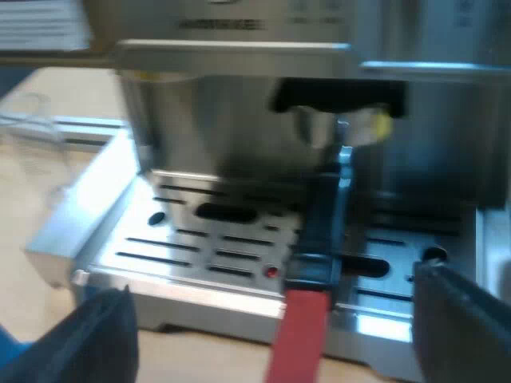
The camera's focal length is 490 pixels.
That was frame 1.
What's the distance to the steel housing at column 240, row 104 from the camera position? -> 380 millimeters.
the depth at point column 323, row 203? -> Point column 323, row 203 sits about 255 millimeters away.
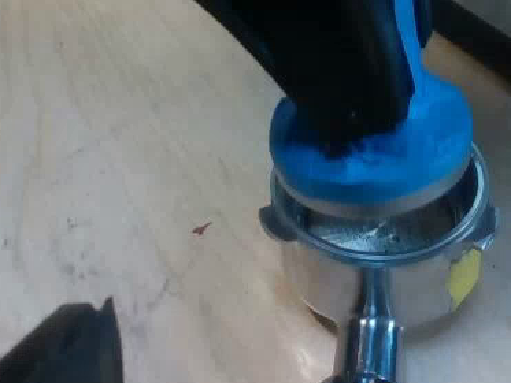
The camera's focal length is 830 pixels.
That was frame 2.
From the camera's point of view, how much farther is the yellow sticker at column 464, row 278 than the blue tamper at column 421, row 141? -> 35 millimeters more distance.
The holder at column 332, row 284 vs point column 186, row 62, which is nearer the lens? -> That would be the holder at column 332, row 284.
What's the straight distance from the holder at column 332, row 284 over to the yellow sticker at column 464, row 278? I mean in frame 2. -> About 36 millimeters apart.
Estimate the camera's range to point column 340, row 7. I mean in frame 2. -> I'd say 161 millimeters.
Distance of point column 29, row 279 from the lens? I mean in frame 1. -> The depth is 456 millimeters.
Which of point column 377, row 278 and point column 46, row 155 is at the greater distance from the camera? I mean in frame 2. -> Point column 46, row 155 sits farther back.
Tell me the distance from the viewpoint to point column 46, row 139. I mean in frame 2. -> 291 millimeters from the camera.
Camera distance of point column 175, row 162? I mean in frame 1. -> It's about 443 millimeters away.
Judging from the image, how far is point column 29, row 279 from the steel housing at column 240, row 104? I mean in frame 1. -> 260 millimeters
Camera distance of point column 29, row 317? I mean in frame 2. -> 249 millimeters.
